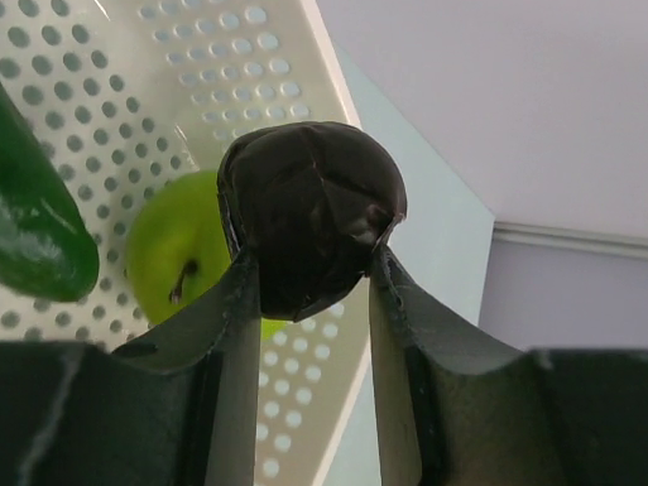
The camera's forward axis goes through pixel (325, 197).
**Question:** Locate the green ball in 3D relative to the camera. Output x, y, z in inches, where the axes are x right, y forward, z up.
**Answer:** [-2.4, 7.7, -0.9]

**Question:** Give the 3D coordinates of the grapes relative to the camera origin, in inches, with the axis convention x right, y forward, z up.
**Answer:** [-0.1, 5.0, -0.2]

